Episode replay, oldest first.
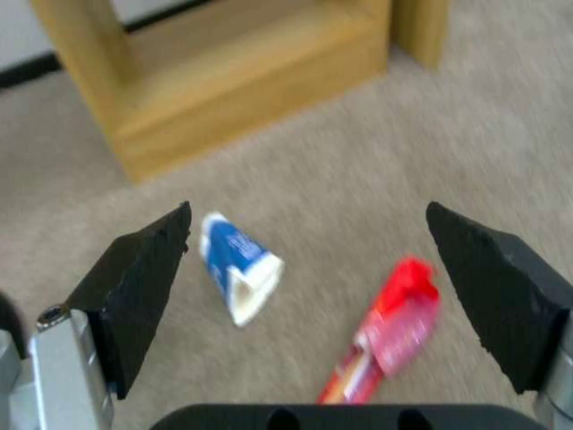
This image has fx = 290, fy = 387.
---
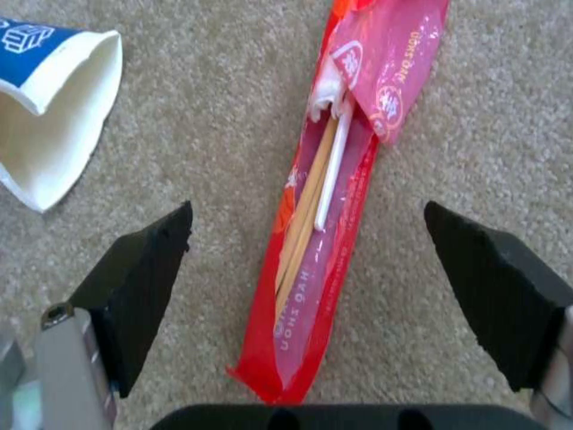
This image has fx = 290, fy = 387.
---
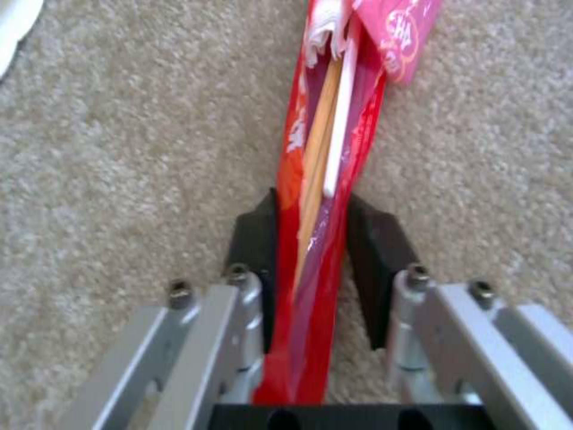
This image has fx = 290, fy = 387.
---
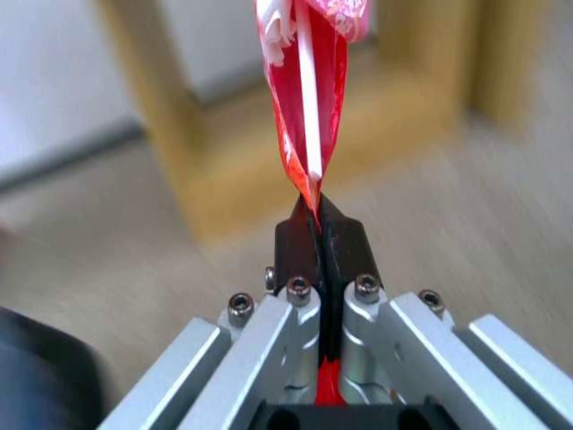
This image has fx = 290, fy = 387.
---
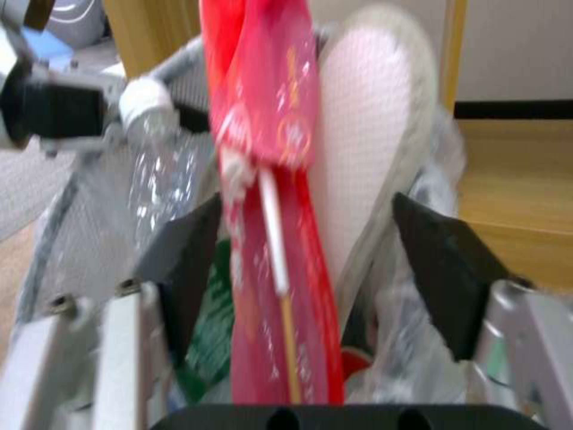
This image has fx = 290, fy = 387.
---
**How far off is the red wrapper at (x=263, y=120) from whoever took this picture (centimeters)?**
The camera sees the red wrapper at (x=263, y=120) at a depth of 12.0 centimetres.

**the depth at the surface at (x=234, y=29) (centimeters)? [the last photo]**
The depth of the surface at (x=234, y=29) is 12.5 centimetres.

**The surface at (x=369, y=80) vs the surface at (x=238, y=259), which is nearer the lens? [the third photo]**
The nearer to the camera, of the surface at (x=369, y=80) and the surface at (x=238, y=259), is the surface at (x=238, y=259).

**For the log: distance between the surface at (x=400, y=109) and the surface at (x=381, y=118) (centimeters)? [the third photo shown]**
The vector from the surface at (x=400, y=109) to the surface at (x=381, y=118) has a length of 1.0 centimetres.

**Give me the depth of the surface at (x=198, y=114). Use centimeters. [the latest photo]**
Seen from the camera, the surface at (x=198, y=114) lies at a depth of 22.5 centimetres.

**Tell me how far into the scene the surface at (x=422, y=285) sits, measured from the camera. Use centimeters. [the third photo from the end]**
Along the camera's viewing axis, the surface at (x=422, y=285) is 8.0 centimetres out.

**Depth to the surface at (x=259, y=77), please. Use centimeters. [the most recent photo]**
The surface at (x=259, y=77) sits 12.2 centimetres from the camera.

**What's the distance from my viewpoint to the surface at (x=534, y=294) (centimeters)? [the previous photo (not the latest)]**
The distance between the lens and the surface at (x=534, y=294) is 38.8 centimetres.

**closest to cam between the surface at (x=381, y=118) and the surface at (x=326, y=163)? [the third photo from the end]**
In the comparison between the surface at (x=381, y=118) and the surface at (x=326, y=163), the closer to the camera is the surface at (x=326, y=163).

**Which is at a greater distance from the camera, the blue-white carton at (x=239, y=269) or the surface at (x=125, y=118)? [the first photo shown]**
Depth comparison of the blue-white carton at (x=239, y=269) and the surface at (x=125, y=118): the farther is the surface at (x=125, y=118).

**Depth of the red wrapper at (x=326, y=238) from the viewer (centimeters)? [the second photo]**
By my estimate, the red wrapper at (x=326, y=238) is 14.8 centimetres from the camera.

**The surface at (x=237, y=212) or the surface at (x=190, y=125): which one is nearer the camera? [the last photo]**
In the depth comparison of the surface at (x=237, y=212) and the surface at (x=190, y=125), the closer one is the surface at (x=237, y=212).

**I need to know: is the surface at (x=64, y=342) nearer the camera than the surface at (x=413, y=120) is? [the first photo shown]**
yes

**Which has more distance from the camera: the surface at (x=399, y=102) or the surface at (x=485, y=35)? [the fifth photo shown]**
Given the surface at (x=485, y=35) and the surface at (x=399, y=102), the farther one from the lens is the surface at (x=485, y=35).

